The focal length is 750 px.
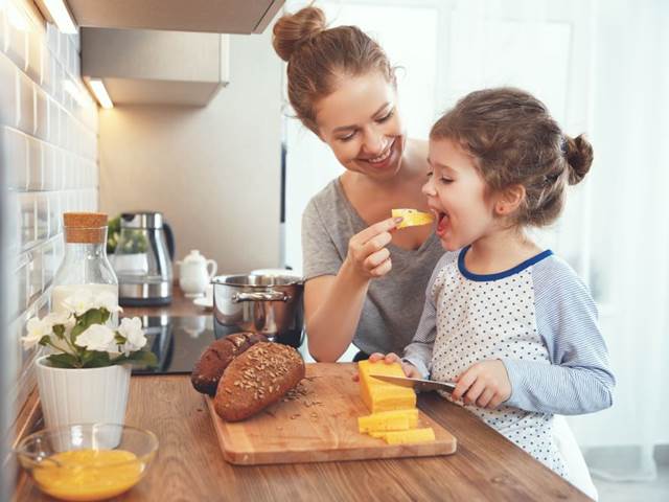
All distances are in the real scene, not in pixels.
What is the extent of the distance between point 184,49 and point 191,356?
0.94 meters

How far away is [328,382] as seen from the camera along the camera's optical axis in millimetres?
1284

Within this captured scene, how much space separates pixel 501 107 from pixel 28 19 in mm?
844

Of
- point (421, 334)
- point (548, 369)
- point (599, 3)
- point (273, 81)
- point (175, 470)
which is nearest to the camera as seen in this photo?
point (175, 470)

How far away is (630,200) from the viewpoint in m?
3.38

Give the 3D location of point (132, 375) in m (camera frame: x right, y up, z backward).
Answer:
(-0.36, -0.22, -1.34)

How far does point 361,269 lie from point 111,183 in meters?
1.49

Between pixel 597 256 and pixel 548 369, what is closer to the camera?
pixel 548 369

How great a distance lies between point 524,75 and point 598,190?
24.7 inches

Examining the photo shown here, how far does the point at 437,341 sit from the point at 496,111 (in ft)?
1.49

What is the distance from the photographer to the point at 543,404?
47.6 inches

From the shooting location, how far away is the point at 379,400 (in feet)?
3.50

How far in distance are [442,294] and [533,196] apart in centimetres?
26

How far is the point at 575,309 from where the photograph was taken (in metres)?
1.29

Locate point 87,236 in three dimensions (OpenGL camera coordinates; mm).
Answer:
(-373, 21, -1126)

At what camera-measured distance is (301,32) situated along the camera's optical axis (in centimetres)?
169

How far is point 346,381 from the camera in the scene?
1.30m

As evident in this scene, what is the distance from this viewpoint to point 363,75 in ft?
5.18

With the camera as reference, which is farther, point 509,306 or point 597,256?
point 597,256

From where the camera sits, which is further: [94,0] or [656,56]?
[656,56]

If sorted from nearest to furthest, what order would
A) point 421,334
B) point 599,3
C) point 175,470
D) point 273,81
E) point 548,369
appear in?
point 175,470 < point 548,369 < point 421,334 < point 273,81 < point 599,3

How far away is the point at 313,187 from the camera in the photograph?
3.21 meters

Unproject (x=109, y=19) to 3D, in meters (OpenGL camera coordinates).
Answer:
(-0.45, 0.46, -1.48)
